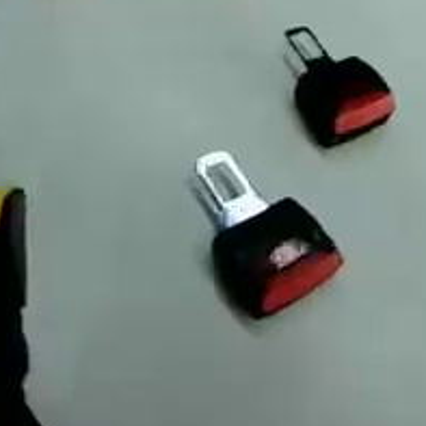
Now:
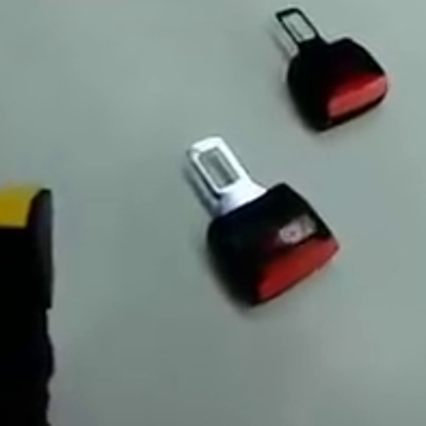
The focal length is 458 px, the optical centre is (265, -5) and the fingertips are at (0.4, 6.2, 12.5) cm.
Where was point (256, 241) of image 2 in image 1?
[261, 255]
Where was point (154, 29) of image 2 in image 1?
[164, 45]
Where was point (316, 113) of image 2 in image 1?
[323, 130]
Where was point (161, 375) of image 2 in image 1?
[163, 383]
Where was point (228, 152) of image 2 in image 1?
[234, 166]
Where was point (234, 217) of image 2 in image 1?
[239, 230]
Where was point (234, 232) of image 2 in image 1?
[239, 245]
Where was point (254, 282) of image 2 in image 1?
[258, 295]
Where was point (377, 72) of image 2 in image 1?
[384, 90]
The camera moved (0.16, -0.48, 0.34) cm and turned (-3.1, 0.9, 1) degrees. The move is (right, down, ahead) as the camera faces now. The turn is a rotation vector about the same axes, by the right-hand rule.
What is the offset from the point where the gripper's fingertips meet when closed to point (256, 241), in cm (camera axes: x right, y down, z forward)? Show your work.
Match in image 1: (261, 255)
Lens distortion: too large to triangulate
Depth ≈ 18.5 cm
Right of the camera ≈ -0.4 cm
Down from the camera ≈ 11.1 cm
From the fingertips = (right, down, depth) - fingertips = (-0.4, 11.1, 18.5) - (0.4, 6.2, 12.5) = (-0.8, 4.9, 6.0) cm
If I closed now, would that point be between the fingertips? no
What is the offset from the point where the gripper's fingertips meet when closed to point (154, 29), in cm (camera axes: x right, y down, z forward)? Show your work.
Match in image 1: (164, 45)
Lens distortion: small
Without the rotation = (164, 45) rotated by (3.1, -0.9, -1) degrees = (158, 22)
Parallax in y = 22 - 29 = -7 px, too small to triangulate
Depth ≈ 29.9 cm
Right of the camera ≈ -7.4 cm
Down from the camera ≈ 2.2 cm
From the fingertips = (right, down, depth) - fingertips = (-7.4, 2.2, 29.9) - (0.4, 6.2, 12.5) = (-7.8, -4.0, 17.4) cm
If I closed now, would that point be between the fingertips? no
